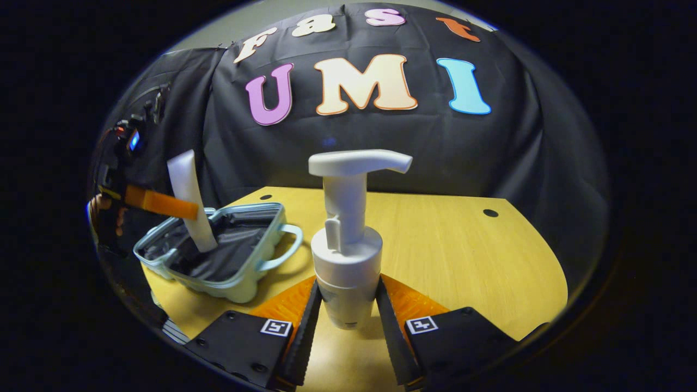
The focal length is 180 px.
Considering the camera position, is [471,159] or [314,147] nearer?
[471,159]

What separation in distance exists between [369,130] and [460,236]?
0.49 meters

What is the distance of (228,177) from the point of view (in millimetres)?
773

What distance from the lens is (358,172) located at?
72 mm

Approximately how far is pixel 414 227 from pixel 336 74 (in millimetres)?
677

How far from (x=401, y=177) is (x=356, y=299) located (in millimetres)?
579

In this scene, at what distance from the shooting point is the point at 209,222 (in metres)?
0.37

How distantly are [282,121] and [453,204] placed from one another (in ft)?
2.52

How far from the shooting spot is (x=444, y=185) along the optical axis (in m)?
0.58

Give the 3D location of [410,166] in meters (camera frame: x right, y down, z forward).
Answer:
(0.227, -0.143, 0.590)

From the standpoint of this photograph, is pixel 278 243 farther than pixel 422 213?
No

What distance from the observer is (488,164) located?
486mm

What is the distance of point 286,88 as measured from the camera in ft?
1.77

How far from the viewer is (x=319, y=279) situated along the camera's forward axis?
0.10 meters

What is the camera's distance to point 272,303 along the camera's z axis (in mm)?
83

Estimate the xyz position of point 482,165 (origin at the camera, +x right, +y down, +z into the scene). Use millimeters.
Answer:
(507, -154, 498)

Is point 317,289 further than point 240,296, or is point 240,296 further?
point 240,296

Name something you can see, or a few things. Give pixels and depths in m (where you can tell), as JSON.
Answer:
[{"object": "open suitcase", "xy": [228, 267], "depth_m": 0.297}, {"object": "suitcase handle", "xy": [288, 244]}, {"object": "white pump bottle", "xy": [347, 244], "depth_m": 0.093}, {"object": "round wooden table", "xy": [463, 256], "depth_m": 0.301}]
